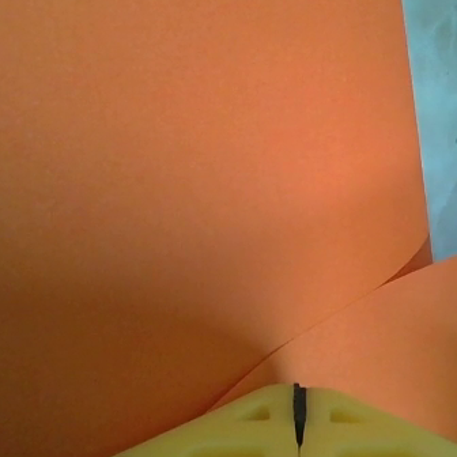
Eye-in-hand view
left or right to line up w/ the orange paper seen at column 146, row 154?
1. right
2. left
2
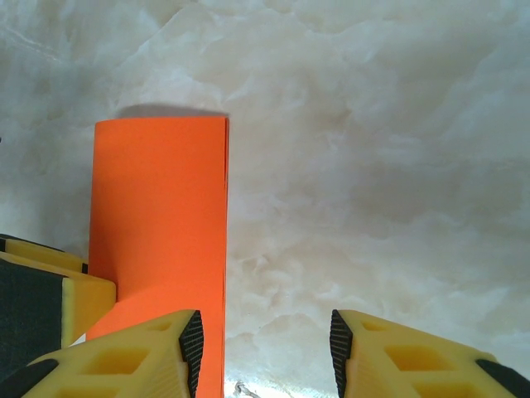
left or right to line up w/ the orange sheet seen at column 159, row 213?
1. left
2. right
1
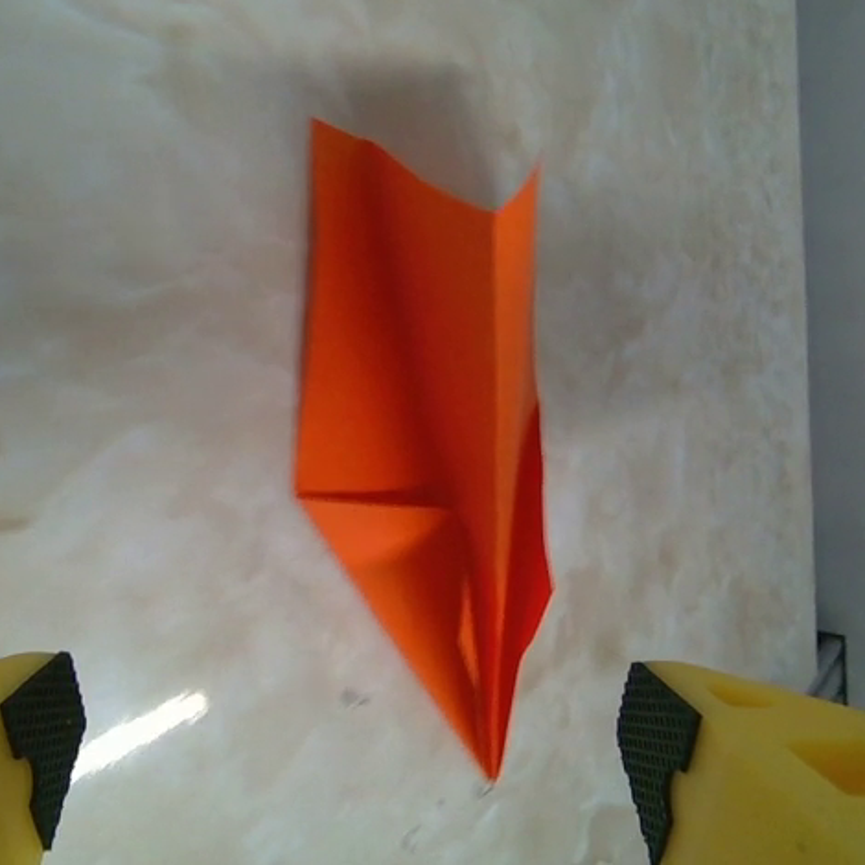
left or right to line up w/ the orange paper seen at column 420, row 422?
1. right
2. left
1
